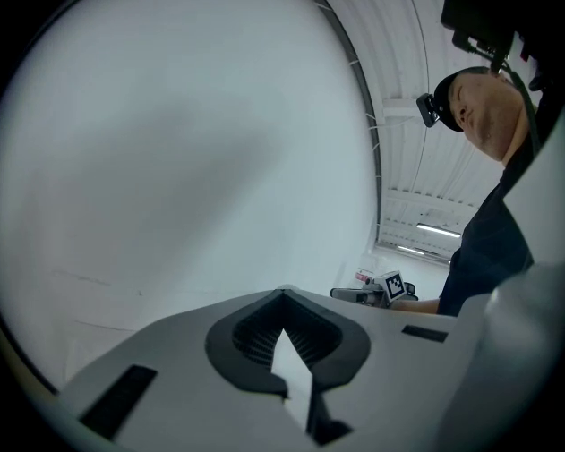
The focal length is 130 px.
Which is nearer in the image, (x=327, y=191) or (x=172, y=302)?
(x=172, y=302)

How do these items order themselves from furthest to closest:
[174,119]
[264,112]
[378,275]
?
[378,275] > [264,112] > [174,119]

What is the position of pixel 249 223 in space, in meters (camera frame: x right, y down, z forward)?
(-0.093, -0.008, 0.376)

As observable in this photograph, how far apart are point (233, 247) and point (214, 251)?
0.053m

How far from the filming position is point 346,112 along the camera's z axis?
743 mm

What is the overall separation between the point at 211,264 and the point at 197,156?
0.254 meters

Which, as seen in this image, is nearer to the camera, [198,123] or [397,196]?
[198,123]

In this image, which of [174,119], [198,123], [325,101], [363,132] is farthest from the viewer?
[363,132]

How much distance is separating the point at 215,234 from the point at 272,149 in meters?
0.295

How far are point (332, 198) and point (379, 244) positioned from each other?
7040 millimetres

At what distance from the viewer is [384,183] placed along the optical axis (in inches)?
82.75

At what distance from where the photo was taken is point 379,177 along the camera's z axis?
2.104 m

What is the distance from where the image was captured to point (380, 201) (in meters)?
2.753

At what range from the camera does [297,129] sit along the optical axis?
43.4cm

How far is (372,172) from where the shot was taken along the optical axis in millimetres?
1816

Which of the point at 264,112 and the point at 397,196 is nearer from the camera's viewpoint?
the point at 264,112

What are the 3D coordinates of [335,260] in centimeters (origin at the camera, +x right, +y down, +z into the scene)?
(45.1, 29.2, 109.9)

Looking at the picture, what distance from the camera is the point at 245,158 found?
1.058 ft

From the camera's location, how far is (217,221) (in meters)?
0.304

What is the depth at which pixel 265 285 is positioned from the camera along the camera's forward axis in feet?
1.576

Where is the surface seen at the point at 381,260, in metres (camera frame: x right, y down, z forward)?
(0.872, 0.301, 1.020)

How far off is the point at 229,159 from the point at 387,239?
7349mm

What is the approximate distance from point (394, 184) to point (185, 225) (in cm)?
330.8
